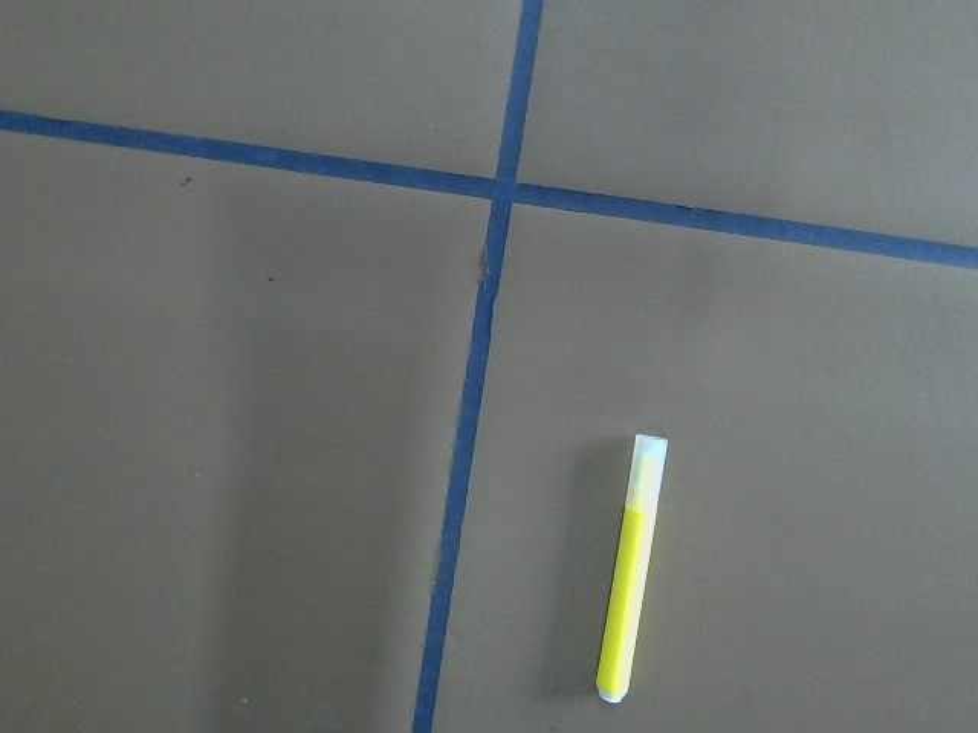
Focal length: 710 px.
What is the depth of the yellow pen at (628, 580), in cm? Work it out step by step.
True size: about 13.3 cm
Opposite edges: (609, 701), (652, 437)
Apparent size = sqrt((652 - 609)^2 + (701 - 437)^2) = 267 px
Depth = focal length * true size / apparent size = 710 * 13.3 / 267 = 35.4 cm
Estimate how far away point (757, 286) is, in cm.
34.8
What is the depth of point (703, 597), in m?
0.356
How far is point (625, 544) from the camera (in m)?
0.352
